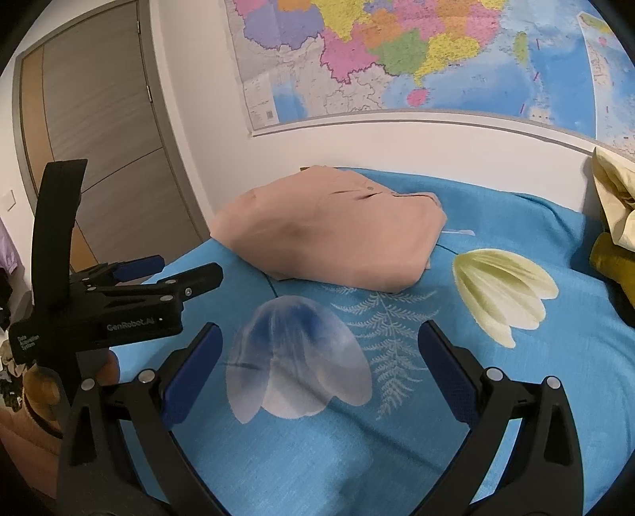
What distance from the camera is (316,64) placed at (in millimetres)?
373

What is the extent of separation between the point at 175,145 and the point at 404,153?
1197 mm

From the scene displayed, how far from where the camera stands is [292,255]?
0.909 ft

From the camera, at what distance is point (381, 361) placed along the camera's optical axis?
0.17 m

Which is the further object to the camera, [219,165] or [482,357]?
[219,165]

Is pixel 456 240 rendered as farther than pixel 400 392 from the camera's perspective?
Yes

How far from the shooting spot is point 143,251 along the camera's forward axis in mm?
1059

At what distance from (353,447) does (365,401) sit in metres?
0.04

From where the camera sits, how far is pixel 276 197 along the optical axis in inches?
15.33

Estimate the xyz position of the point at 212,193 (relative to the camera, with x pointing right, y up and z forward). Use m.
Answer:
(-0.531, 0.326, 1.129)

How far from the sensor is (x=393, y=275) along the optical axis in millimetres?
229

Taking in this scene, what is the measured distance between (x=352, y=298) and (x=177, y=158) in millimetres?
1278

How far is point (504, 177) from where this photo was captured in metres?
0.27

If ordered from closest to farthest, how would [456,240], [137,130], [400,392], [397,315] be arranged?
[400,392]
[397,315]
[456,240]
[137,130]

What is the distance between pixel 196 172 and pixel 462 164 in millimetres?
1246

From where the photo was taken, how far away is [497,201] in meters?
0.28

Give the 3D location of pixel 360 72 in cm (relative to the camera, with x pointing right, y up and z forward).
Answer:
(7.6, 32.4, 33.0)

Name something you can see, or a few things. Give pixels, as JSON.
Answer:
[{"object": "door", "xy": [103, 151]}]
